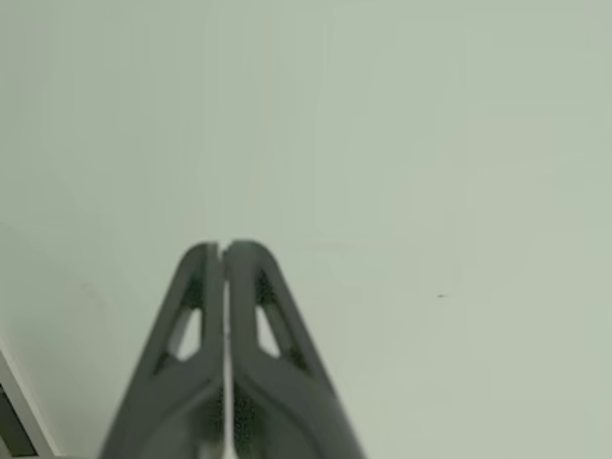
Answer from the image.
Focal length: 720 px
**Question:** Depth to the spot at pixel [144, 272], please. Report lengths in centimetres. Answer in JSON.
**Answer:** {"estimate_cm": 79}

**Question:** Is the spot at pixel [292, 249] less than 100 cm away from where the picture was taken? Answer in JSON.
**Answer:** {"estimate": true}

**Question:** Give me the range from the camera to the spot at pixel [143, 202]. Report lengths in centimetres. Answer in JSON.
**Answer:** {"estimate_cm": 74}

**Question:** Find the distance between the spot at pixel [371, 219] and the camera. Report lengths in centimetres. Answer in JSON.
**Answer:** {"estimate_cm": 76}

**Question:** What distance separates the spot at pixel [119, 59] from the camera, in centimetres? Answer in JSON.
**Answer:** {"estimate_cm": 64}

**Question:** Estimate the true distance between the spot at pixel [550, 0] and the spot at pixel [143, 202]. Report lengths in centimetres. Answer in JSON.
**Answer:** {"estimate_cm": 42}

